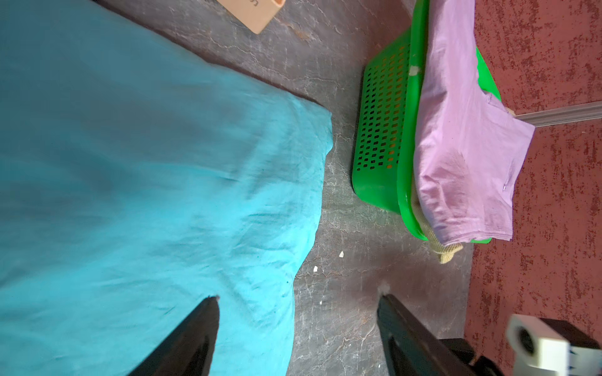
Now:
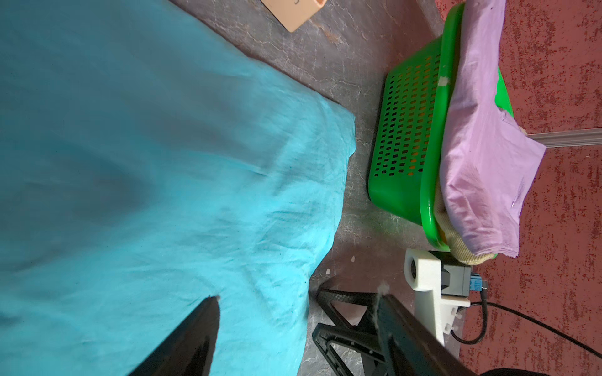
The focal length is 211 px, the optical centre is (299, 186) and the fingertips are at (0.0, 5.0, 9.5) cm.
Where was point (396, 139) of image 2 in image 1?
[375, 132]
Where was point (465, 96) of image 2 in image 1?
[435, 83]
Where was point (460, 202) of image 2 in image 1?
[433, 193]
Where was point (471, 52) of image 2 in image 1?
[437, 39]
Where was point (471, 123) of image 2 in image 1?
[442, 111]
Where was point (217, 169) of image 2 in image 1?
[183, 179]
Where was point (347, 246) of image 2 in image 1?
[334, 242]
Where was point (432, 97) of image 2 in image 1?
[406, 87]
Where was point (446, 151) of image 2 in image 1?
[418, 142]
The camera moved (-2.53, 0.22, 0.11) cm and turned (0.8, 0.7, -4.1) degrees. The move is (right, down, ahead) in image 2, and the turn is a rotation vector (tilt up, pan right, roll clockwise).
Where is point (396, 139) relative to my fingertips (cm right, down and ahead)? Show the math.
Match in image 1: (375, 132)
Lens distortion: small
Without the rotation = (375, 132) rotated by (-0.8, -0.7, 4.1) degrees = (375, 141)
Disparity in x = 375 − 396 = -21 px
Pixels from centre = 375 − 299 = 76 px
Depth = (focal length × move right − pixels from centre × move ahead) / disparity = (211 × (-2.53) − 76 × 0.11) / (-21) = (-533.83 − 8.36) / (-21) = -542.19 / (-21) = 25.8 cm
Right of the camera ≈ 12.0 cm
Down from the camera ≈ -5.4 cm
Offset = (right, down, depth) − fingertips = (12.0, -5.4, 25.8) − (0.0, 5.0, 9.5) = (12.0, -10.4, 16.3) cm
If I closed now, would that point be between the fingertips? no
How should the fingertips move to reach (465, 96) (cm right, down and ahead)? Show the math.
Match in image 1: (435, 83)
Lens distortion: small
Without the rotation = (435, 83) rotated by (-0.8, -0.7, 4.1) degrees = (437, 97)
Disparity in x = 437 − 465 = -28 px
Pixels from centre = 437 − 299 = 138 px
Depth = (focal length × move right − pixels from centre × move ahead) / disparity = (211 × (-2.53) − 138 × 0.11) / (-28) = (-533.83 − 15.18) / (-28) = -549.01 / (-28) = 19.6 cm
Right of the camera ≈ 15.5 cm
Down from the camera ≈ -7.9 cm
Offset = (right, down, depth) − fingertips = (15.5, -7.9, 19.6) − (0.0, 5.0, 9.5) = (15.5, -12.9, 10.1) cm
If I closed now, would that point be between the fingertips? no
